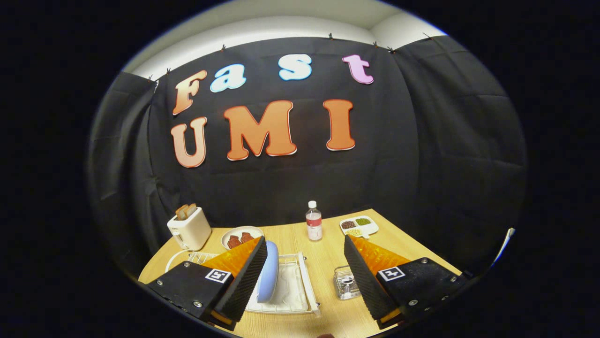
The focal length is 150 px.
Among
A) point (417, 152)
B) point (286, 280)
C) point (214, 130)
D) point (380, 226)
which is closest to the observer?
point (286, 280)

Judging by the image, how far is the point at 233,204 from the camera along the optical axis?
0.755 meters

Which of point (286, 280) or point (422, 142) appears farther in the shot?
point (422, 142)

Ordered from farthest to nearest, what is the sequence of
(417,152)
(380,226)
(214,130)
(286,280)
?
(417,152) → (214,130) → (380,226) → (286,280)

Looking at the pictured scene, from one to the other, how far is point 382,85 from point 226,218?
1.291 metres

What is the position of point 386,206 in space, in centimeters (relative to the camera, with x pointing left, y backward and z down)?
(-50.8, -82.9, 21.9)

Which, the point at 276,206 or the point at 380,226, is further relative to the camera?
the point at 276,206

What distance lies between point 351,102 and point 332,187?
530mm

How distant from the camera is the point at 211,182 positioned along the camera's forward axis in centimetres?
72.1

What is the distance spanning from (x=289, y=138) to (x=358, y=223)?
55.1 centimetres

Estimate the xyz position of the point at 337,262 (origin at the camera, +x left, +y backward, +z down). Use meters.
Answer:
(-0.110, -0.418, 0.326)

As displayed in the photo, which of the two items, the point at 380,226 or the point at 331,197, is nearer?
the point at 380,226

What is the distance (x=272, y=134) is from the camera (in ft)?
2.297

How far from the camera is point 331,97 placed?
0.686 meters

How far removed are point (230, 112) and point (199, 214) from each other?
581 mm

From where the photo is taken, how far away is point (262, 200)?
0.763 meters

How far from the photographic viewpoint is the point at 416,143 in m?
0.743

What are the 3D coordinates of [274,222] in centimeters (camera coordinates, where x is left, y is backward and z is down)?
(16.0, -79.4, 29.8)

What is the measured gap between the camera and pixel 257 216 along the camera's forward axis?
2.554 feet

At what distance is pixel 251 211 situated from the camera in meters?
0.770

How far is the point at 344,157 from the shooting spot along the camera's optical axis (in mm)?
759

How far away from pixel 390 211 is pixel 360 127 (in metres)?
0.606

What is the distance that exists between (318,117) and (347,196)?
499 mm
